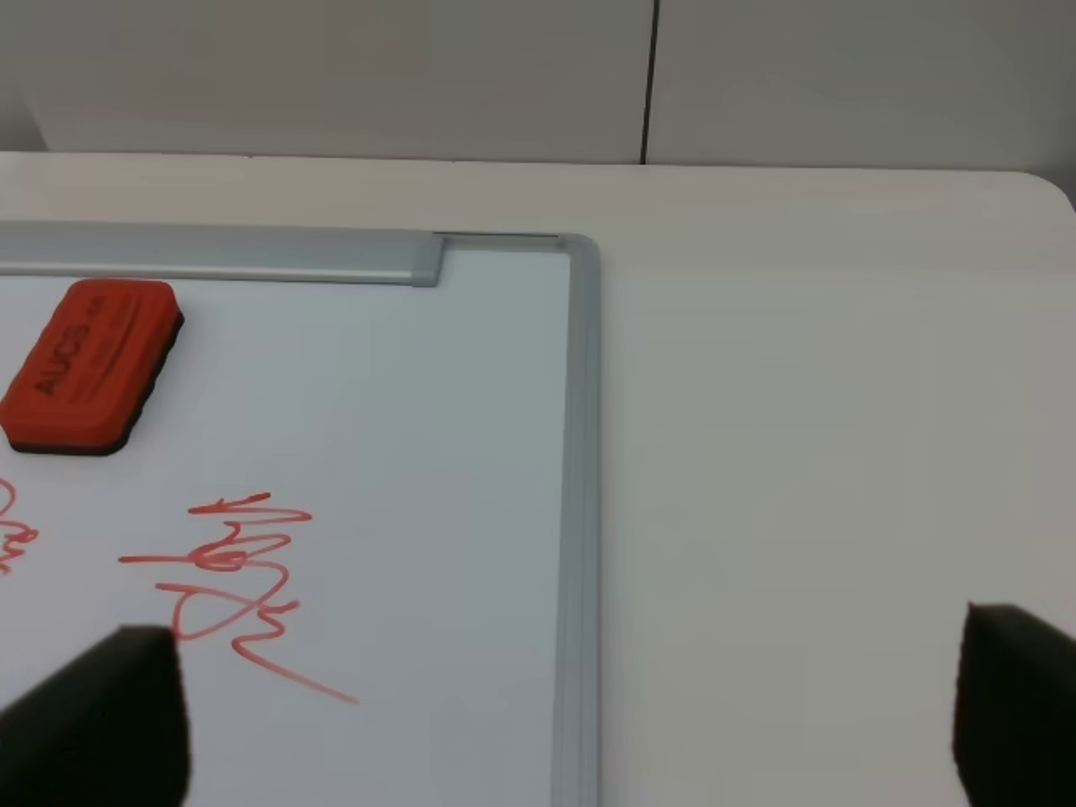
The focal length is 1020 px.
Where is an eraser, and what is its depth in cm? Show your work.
Pixel: (88, 365)
Edge pixels: (37, 340), (149, 395)
Apparent span = √((149 − 37)² + (395 − 340)²) = 125 px
Physical span ≈ 6.3 cm
Depth = focal length × physical span ÷ apparent span = 1020 × 6.3 ÷ 125 = 51.4 cm
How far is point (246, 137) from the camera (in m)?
0.652
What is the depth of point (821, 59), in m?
0.603
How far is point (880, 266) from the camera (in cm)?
58.7
